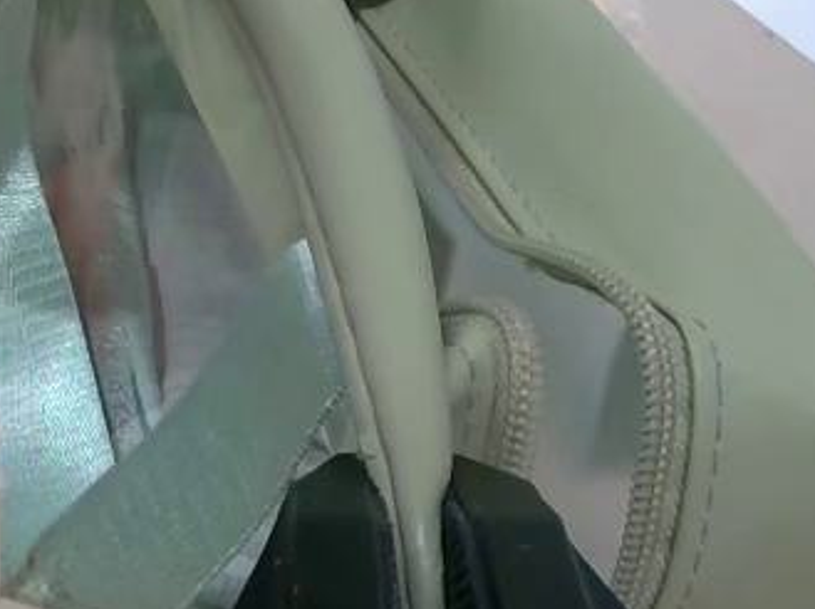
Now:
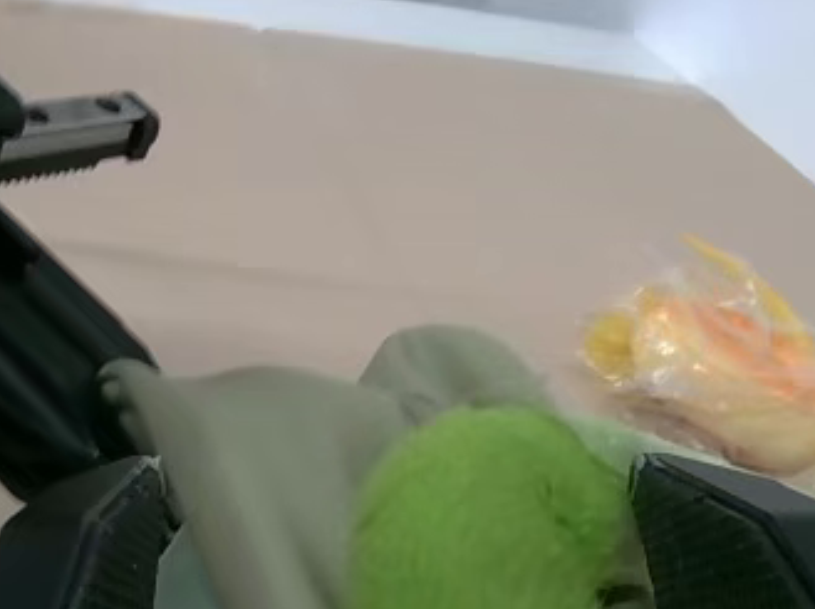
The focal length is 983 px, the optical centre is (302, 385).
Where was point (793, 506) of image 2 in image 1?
on the gripper
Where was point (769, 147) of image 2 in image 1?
out of view
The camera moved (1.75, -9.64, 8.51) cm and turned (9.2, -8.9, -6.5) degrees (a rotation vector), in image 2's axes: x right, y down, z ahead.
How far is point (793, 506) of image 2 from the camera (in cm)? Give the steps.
Same point in image 1: it moves with the camera, so can't triangulate
Depth by eye ~ 8.2 cm
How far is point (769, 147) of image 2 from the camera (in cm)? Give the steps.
Same point in image 1: out of view, so can't triangulate
Depth by eye ~ 72.5 cm
